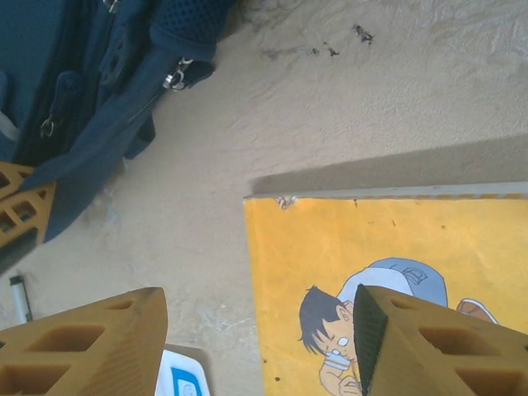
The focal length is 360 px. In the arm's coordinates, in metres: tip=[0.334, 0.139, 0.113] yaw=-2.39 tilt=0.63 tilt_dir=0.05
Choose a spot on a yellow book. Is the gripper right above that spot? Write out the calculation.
Yellow book: pixel (418, 249)
Spot straight below the gripper: (351, 234)
Error right in the picture ≈ 0.028 m
Error up in the picture ≈ -0.002 m
Picture right, in the arm's axes = (cos(yaw), sin(yaw)) = (cos(-2.39), sin(-2.39)) = (-0.731, -0.683)
Picture up, in the arm's axes = (-sin(yaw), cos(yaw)) = (0.683, -0.731)
Move = error right × picture right + error up × picture up = 0.028 × (-0.731, -0.683) + (-0.002) × (0.683, -0.731) = (-0.022, -0.018) m
Goal = tip + move = (0.334, 0.139) + (-0.022, -0.018) = (0.312, 0.121) m
Length of the move = √((-0.022)² + (-0.018)²) = 0.028 m
Lined up (within 0.02 m)? 0.028 ≥ 0.02, so no
